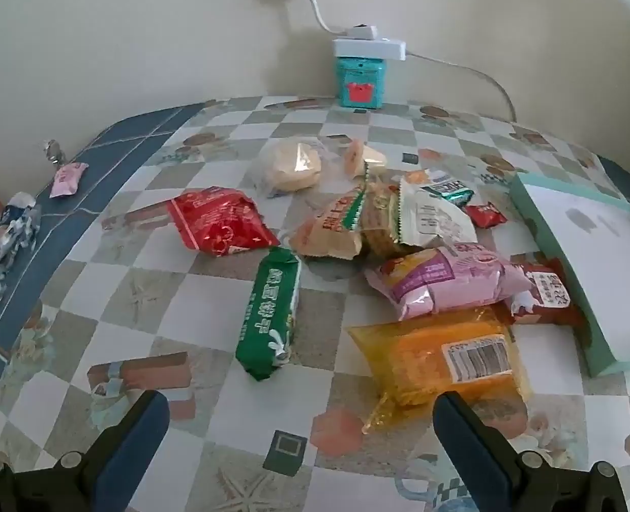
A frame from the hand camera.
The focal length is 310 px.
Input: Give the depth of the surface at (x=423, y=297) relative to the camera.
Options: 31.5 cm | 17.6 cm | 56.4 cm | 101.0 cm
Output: 17.6 cm
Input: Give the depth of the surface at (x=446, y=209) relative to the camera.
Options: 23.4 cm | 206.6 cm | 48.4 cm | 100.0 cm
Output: 23.4 cm
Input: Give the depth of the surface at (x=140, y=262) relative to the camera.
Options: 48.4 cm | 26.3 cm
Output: 26.3 cm
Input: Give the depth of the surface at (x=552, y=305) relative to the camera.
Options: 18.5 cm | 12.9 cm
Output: 18.5 cm
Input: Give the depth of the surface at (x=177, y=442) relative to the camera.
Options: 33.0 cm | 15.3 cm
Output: 15.3 cm
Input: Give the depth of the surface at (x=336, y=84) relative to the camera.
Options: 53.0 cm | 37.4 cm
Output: 53.0 cm
